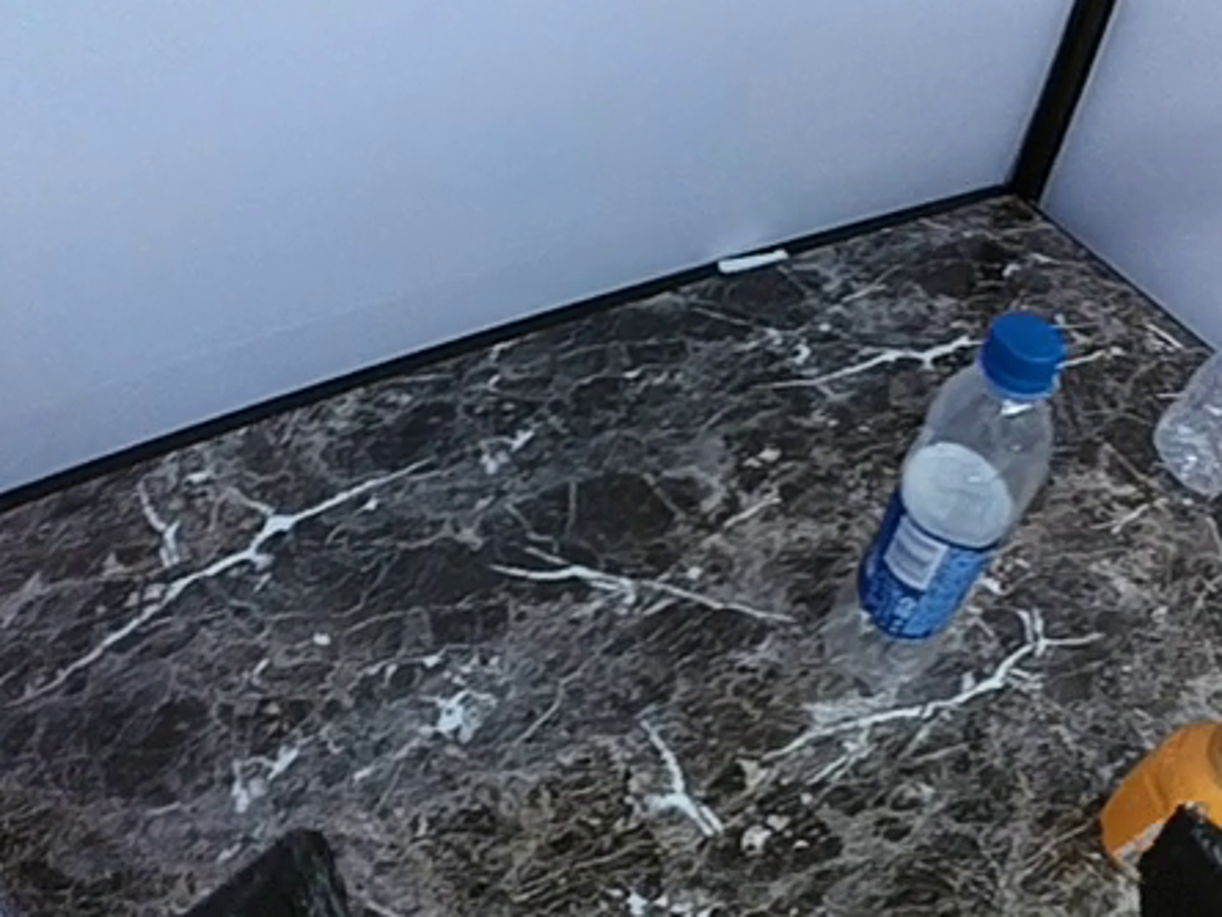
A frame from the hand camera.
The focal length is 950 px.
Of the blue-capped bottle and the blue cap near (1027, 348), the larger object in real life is the blue-capped bottle.
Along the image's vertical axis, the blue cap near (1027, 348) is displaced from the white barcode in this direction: up.
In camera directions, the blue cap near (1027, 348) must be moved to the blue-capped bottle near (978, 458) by 1cm to the left, 4cm down and 2cm forward.
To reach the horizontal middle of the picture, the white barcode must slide left.
